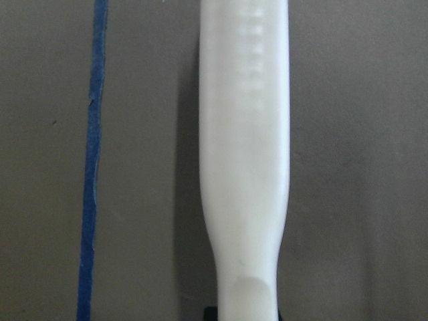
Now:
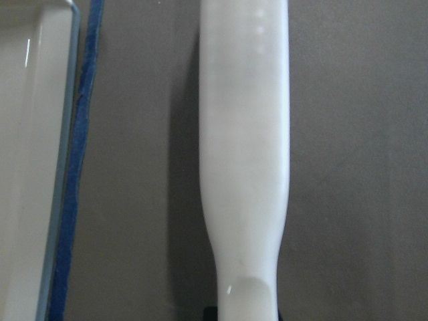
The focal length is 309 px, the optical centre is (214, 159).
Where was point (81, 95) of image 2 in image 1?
[92, 100]
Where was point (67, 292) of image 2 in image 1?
[92, 284]
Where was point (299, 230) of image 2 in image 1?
[304, 227]
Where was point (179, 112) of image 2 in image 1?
[187, 115]
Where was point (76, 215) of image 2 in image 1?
[95, 216]
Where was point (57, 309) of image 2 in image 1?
[85, 299]
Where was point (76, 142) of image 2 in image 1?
[91, 147]
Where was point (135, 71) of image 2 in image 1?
[142, 75]
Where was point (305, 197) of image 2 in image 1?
[311, 196]
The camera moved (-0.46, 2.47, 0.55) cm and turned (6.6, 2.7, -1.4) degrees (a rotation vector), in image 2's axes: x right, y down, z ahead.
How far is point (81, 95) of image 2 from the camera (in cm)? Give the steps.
Same point in image 1: (92, 100)
Lens distortion: small
With the camera's turn undone = (92, 100) rotated by (-6.6, -2.7, 1.4) degrees = (78, 132)
Shift in y = 132 - 95 = 37 px
Pixels from centre = 132 - 159 = -27 px
Depth = (focal length · move down - pixels from centre · move ahead) / shift = (309 · 2.47 - (-27) · 0.55) / 37 = (763.23 - (-14.85)) / 37 = 778.08 / 37 = 21.0 cm
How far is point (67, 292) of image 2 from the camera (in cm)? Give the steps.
Same point in image 1: (92, 284)
Lens distortion: small
With the camera's turn undone = (92, 284) rotated by (-6.6, -2.7, 1.4) degrees = (64, 327)
Shift in y = 327 - 292 = 35 px
Pixels from centre = 327 - 159 = 168 px
Depth = (focal length · move down - pixels from centre · move ahead) / shift = (309 · 2.47 - 168 · 0.55) / 35 = (763.23 - 92.4) / 35 = 670.83 / 35 = 19.2 cm
